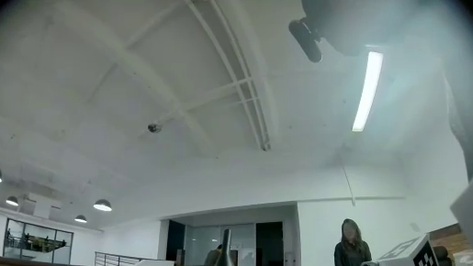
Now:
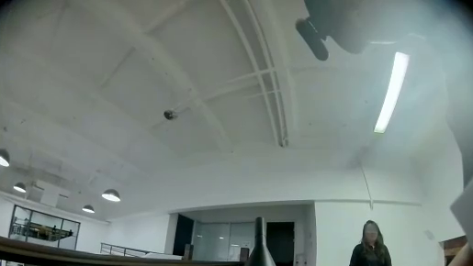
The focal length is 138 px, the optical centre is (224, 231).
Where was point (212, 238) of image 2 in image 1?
[204, 241]
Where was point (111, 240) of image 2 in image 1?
[105, 249]
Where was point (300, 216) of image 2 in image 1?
[288, 216]
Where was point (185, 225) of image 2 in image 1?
[176, 230]
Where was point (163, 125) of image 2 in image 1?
[149, 135]
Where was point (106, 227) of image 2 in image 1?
[99, 235]
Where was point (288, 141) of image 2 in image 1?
[270, 145]
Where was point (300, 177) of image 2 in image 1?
[283, 179]
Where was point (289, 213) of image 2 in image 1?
[277, 213]
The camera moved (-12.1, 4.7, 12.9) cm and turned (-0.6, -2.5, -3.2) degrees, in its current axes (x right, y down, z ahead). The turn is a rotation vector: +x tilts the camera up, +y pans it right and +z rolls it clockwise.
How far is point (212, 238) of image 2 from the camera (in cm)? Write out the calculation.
In image 1: (204, 241)
Lens distortion: small
Corrected for the turn = (204, 241) rotated by (0.6, 2.5, 3.2) degrees = (210, 239)
Parallax in x = 210 − 212 = -2 px, too small to triangulate
Depth by eye ≈ 552.2 cm
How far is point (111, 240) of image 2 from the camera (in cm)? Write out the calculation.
In image 1: (105, 249)
Lens distortion: too large to triangulate
Depth by eye ≈ 570.7 cm
